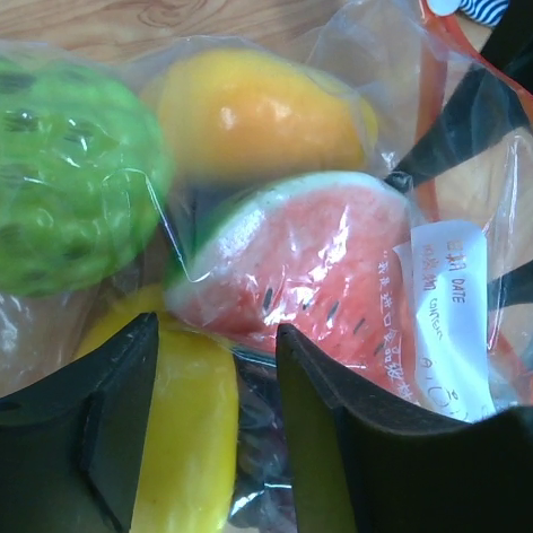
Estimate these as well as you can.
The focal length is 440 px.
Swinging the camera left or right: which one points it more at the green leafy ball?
left

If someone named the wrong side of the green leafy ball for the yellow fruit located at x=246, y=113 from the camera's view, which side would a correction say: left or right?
right

